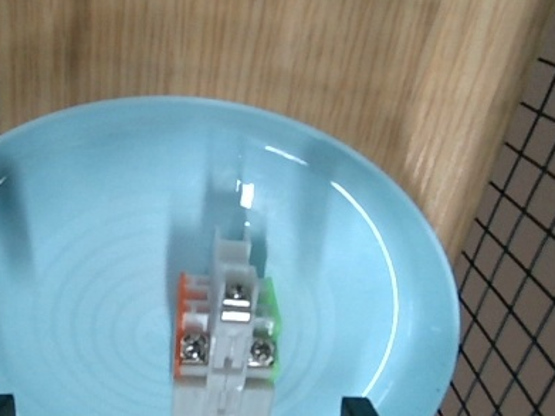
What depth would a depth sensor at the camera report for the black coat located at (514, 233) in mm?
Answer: I can't see the black coat here.
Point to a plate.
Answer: (39, 298)
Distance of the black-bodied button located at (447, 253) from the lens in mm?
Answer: This photo doesn't show any black-bodied button.
